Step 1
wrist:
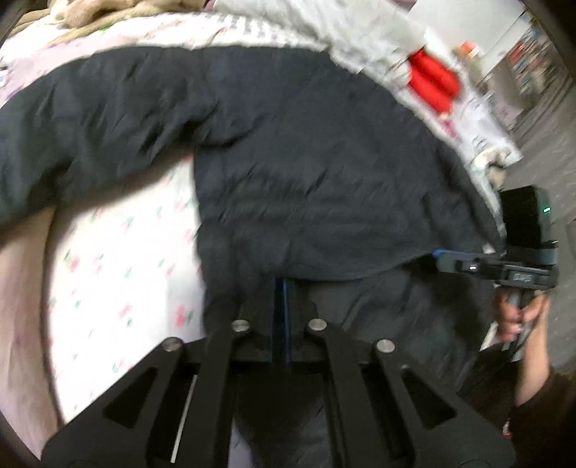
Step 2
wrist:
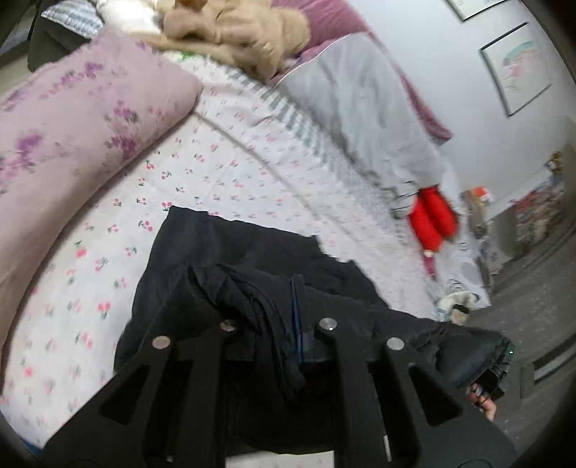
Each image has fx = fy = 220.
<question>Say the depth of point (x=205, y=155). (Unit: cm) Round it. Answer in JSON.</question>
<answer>{"answer_cm": 32}</answer>
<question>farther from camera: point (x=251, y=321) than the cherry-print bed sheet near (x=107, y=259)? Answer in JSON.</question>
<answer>{"answer": false}</answer>
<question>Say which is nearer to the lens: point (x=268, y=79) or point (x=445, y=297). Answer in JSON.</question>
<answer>{"answer": "point (x=268, y=79)"}</answer>
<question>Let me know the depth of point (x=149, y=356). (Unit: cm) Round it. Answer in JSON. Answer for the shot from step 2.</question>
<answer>{"answer_cm": 6}</answer>
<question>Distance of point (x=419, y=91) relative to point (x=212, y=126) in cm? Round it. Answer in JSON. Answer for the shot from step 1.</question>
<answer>{"answer_cm": 105}</answer>
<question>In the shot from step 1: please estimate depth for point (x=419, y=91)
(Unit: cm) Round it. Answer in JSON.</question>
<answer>{"answer_cm": 72}</answer>
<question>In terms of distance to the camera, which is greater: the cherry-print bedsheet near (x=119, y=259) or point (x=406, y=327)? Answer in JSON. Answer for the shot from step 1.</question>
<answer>{"answer": "point (x=406, y=327)"}</answer>
